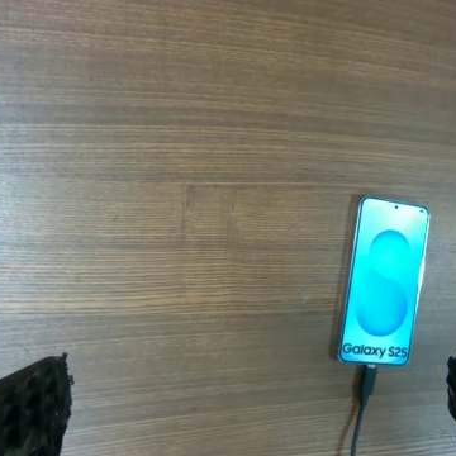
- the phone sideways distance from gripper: Right 10.6 cm.
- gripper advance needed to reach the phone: 24.1 cm.
